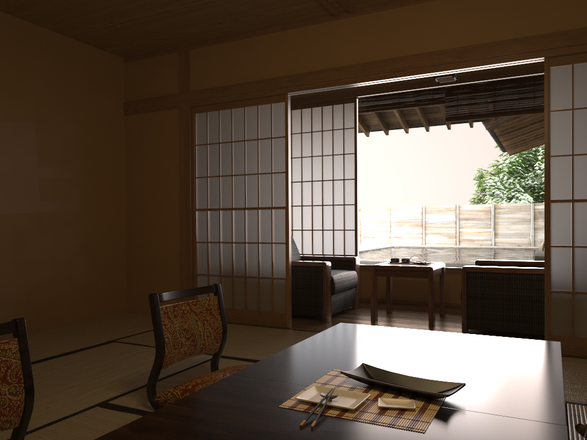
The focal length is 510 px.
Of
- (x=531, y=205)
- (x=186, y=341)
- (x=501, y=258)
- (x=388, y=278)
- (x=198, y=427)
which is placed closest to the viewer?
(x=198, y=427)

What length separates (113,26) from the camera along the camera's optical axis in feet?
13.7

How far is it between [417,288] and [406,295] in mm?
150

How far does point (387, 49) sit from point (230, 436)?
3.28 meters

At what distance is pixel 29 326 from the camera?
13.4ft

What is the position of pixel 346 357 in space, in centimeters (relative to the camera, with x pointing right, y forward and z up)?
(20, 192, -48)

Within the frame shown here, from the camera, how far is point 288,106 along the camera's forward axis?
13.7 ft

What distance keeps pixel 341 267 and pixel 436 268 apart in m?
1.11

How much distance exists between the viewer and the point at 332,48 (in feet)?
13.1

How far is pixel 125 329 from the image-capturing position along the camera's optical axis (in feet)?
13.9

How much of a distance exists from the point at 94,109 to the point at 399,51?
2769 millimetres

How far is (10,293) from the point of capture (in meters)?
3.94

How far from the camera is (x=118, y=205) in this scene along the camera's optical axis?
16.1 ft

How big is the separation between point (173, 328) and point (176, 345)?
8cm

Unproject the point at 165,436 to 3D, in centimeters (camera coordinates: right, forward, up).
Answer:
(-31, 121, -49)

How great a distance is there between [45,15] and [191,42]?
1186mm

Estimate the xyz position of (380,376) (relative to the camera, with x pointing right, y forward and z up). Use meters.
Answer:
(0.28, 1.61, -0.47)

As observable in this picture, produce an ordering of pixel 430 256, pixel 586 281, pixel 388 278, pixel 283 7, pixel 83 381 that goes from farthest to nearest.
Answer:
pixel 430 256
pixel 586 281
pixel 388 278
pixel 283 7
pixel 83 381

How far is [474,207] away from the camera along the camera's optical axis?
1090cm

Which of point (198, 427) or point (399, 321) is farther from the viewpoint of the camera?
point (399, 321)

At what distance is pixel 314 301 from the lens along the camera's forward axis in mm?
4469

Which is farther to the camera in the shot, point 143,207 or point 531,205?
point 531,205

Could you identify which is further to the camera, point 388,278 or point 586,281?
point 586,281
